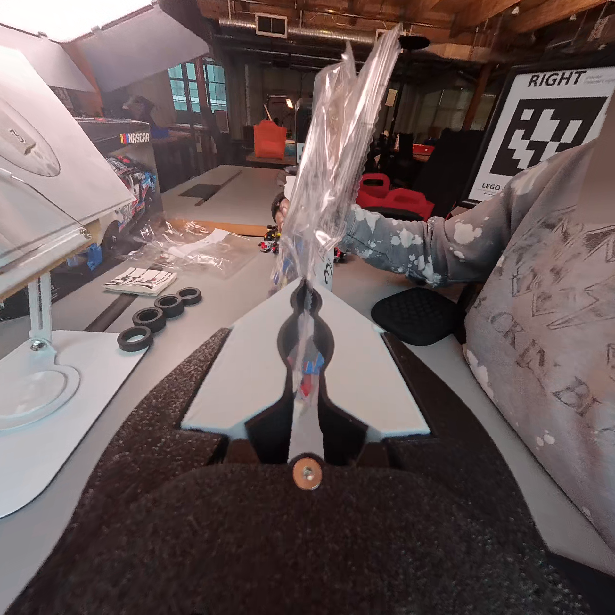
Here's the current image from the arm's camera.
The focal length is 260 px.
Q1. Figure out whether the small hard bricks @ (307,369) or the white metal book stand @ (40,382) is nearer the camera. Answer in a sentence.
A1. The small hard bricks are closest.

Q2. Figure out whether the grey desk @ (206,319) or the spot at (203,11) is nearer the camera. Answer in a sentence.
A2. The grey desk @ (206,319) is closest.

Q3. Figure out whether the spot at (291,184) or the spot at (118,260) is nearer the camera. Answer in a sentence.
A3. The spot at (291,184) is closest.

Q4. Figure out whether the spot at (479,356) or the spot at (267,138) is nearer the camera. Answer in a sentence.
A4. The spot at (479,356) is closest.

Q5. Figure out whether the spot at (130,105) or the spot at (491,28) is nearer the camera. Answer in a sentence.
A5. The spot at (130,105) is closest.

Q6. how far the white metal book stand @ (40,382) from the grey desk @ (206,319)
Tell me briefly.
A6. 8.3in

